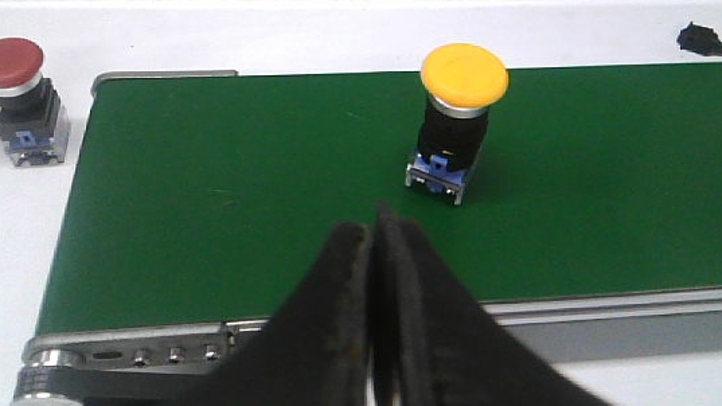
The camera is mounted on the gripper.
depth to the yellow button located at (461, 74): 285 mm
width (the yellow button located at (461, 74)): 37 mm
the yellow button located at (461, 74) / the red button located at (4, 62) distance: 253 mm
